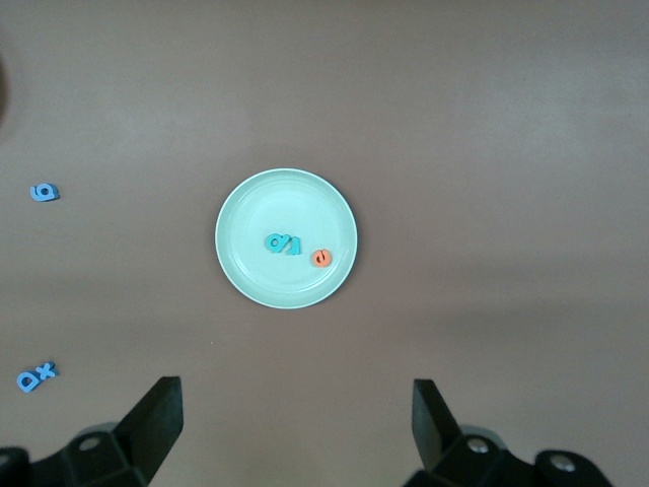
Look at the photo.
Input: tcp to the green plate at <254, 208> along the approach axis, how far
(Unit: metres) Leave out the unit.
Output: 0.407
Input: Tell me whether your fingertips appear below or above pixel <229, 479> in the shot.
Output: above
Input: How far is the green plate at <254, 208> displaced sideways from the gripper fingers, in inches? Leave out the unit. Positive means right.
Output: -3.5
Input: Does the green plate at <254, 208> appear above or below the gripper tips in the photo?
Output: above
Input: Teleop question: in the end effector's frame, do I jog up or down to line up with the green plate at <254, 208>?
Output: up
